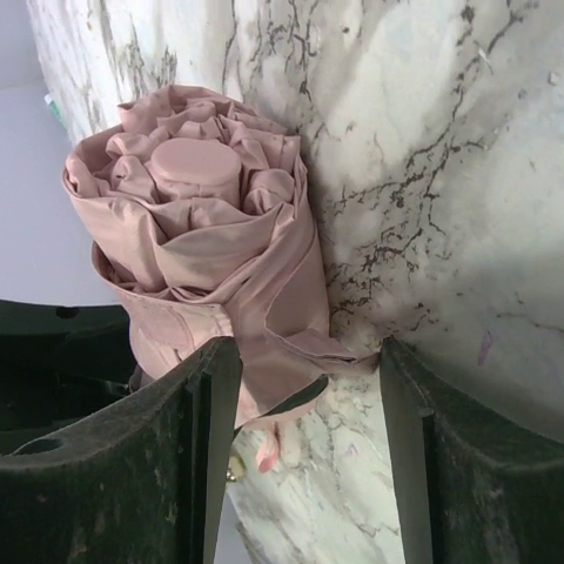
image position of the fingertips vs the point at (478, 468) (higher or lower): higher
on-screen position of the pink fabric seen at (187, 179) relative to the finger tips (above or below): above
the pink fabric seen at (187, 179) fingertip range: 2.3 inches
